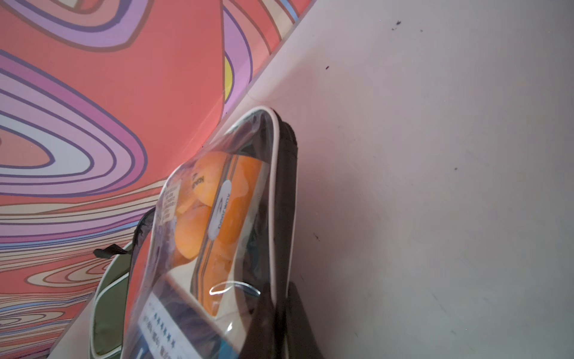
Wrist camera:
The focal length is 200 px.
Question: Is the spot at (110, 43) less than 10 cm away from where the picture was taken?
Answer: no

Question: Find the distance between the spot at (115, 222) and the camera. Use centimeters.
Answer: 36.4 cm

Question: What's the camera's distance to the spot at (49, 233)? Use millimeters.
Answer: 323 mm

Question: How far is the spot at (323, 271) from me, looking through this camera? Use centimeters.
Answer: 15.0 cm

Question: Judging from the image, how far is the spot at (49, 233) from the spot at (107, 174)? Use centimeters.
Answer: 15.0 cm

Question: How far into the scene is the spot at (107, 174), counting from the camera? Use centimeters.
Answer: 29.5 cm

